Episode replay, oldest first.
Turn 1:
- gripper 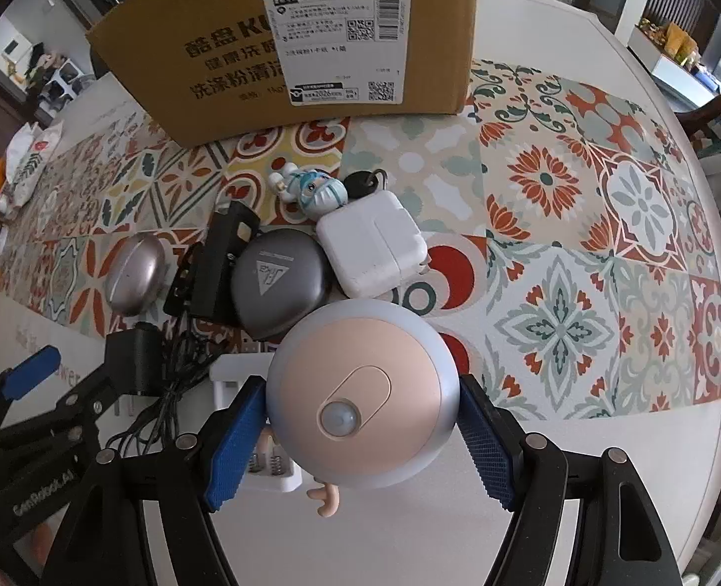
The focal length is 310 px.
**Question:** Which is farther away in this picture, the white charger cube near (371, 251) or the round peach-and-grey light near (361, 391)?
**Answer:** The white charger cube.

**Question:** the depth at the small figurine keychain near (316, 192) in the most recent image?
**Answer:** 0.155 meters.

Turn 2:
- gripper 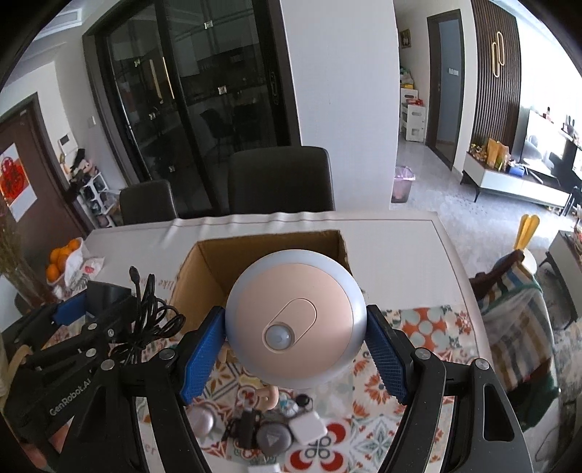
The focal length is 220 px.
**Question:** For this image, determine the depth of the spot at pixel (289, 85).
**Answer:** 0.987 meters.

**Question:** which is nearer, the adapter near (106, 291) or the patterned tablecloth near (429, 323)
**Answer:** The adapter.

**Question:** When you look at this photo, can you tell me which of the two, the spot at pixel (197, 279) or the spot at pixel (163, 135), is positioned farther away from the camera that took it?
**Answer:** The spot at pixel (163, 135).

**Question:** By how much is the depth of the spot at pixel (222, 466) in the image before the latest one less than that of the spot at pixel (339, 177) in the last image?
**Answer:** 1.327 meters.

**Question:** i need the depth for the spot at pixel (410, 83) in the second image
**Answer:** 2.536 meters.

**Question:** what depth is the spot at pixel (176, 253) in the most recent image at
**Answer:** 0.566 meters.

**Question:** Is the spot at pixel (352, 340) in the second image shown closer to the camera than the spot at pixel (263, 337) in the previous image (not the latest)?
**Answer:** Yep.

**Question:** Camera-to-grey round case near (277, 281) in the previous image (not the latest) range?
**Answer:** 0.143 meters.

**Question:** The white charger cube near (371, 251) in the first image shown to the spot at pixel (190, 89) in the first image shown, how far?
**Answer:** 0.172 meters.

